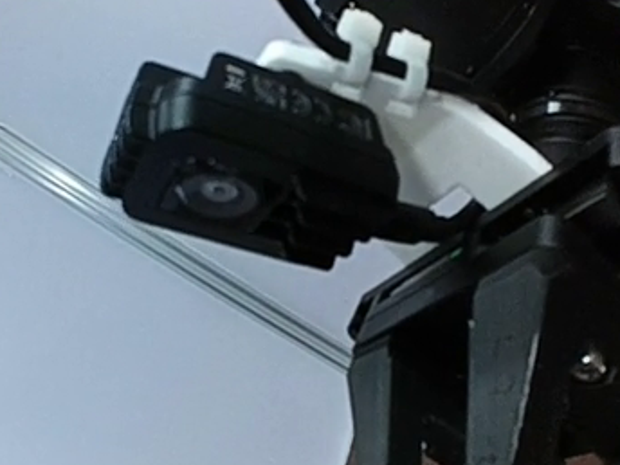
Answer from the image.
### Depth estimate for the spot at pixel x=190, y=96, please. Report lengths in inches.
3.9

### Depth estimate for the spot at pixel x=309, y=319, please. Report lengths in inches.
37.2

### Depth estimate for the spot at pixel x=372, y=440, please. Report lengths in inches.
5.1

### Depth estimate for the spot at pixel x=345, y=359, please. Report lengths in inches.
38.1

